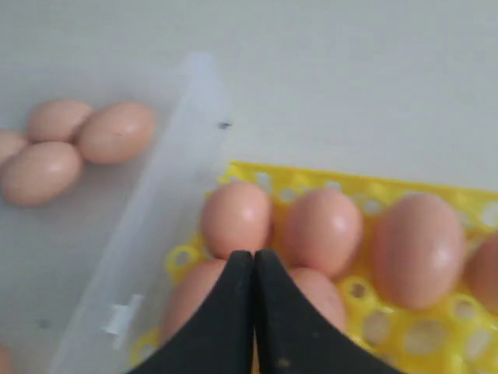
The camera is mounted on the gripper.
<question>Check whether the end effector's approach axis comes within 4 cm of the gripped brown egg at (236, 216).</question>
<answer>Yes</answer>
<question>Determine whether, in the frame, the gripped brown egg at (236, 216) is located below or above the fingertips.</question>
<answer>Above.</answer>
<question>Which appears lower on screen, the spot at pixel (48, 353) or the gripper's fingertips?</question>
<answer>The spot at pixel (48, 353).</answer>
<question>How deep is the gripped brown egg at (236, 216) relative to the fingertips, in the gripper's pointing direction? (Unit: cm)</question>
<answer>Roughly 7.8 cm.</answer>
